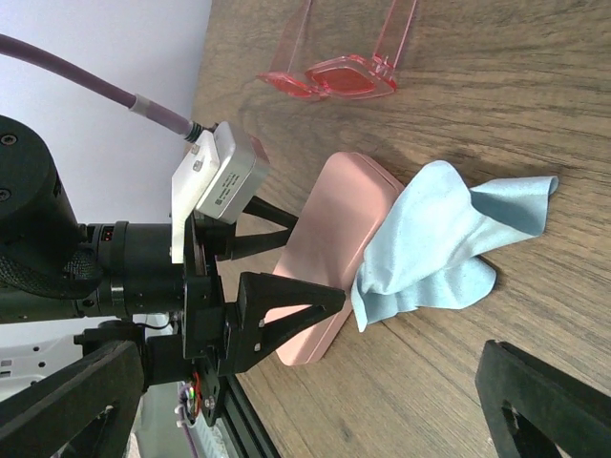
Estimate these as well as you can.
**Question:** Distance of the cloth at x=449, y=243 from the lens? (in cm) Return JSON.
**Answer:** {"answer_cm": 18.4}

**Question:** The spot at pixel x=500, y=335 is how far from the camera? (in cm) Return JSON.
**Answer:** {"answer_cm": 18.3}

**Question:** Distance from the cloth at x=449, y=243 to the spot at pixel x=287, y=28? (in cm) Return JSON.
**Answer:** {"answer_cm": 30.3}

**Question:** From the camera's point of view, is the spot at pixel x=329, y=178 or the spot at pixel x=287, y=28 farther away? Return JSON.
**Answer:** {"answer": "spot at pixel x=287, y=28"}

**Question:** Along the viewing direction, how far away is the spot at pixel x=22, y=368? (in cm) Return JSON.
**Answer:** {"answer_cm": 37.8}

